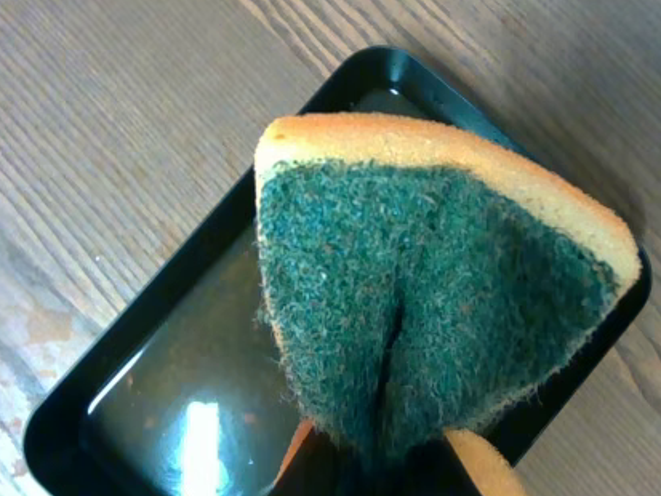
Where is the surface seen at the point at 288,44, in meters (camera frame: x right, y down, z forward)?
(-0.024, -0.121, 0.307)

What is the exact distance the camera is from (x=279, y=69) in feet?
1.006

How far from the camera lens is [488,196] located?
68 mm

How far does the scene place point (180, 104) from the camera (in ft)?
1.020

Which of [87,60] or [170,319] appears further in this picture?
[87,60]

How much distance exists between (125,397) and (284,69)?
0.672 ft

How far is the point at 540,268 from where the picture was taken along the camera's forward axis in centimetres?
6.7

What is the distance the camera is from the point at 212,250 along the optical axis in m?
0.284

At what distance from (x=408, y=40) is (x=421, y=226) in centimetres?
26.1

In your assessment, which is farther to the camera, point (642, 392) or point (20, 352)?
point (20, 352)

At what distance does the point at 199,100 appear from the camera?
310mm

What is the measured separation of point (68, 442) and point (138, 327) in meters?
0.071

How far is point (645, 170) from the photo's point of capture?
279 millimetres

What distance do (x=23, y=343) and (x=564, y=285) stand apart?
1.049 ft

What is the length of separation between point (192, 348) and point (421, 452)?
0.791 feet

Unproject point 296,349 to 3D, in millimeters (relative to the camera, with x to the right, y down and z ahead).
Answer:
(-5, 14, 74)

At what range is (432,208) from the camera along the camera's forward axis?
0.229ft

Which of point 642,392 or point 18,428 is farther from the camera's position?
point 18,428

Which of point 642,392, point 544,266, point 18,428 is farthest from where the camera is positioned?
point 18,428

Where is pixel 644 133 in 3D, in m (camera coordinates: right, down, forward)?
(0.180, -0.066, 0.281)

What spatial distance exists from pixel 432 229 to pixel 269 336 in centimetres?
23.2

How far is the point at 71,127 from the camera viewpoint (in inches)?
12.46

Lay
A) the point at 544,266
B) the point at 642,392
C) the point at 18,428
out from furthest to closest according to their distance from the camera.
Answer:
the point at 18,428 > the point at 642,392 > the point at 544,266
